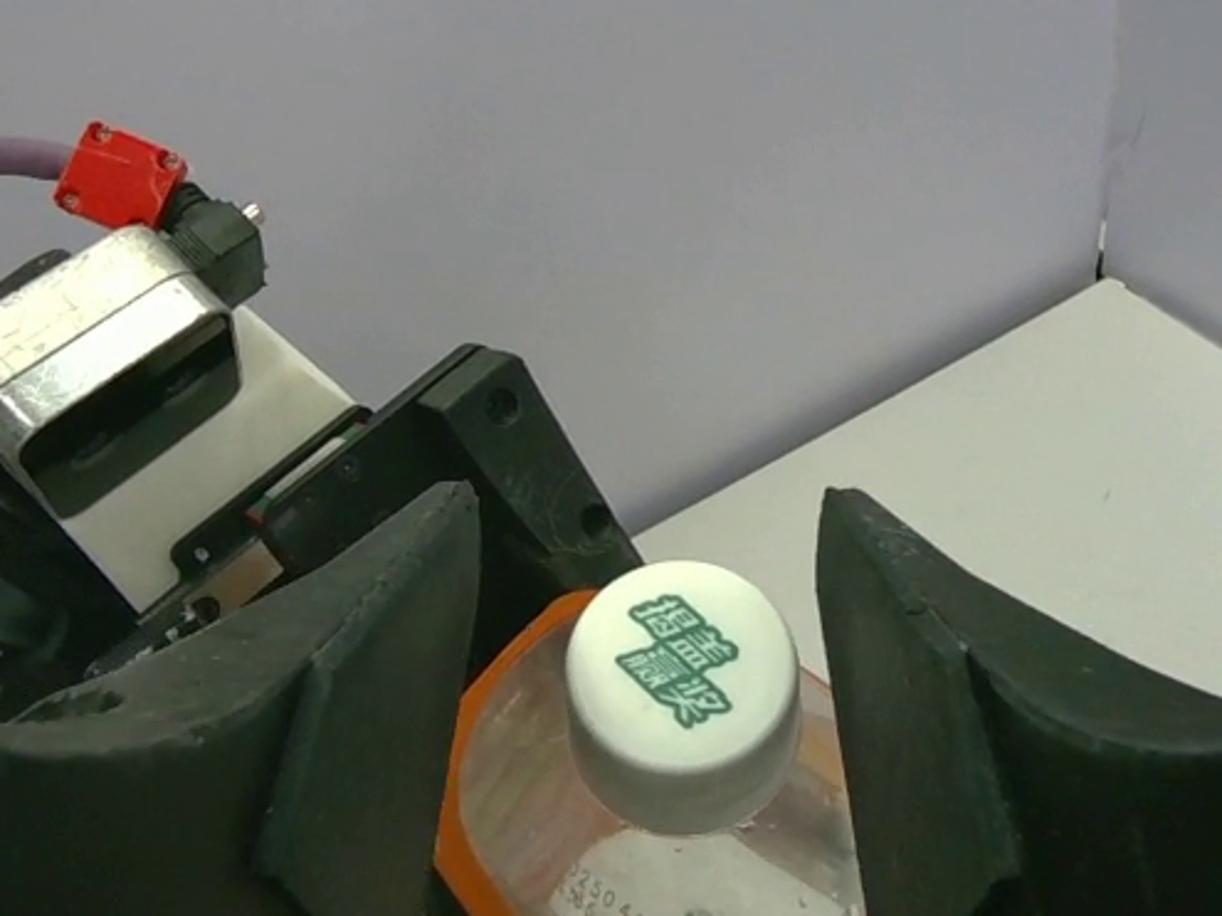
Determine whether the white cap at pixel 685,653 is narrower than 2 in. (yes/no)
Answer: Yes.
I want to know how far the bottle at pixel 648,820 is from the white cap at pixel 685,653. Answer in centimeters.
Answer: Somewhere around 2.1 cm.
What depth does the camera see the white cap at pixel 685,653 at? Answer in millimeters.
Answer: Estimated at 133 mm.
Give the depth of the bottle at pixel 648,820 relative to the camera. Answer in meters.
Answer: It's roughly 0.130 m from the lens.
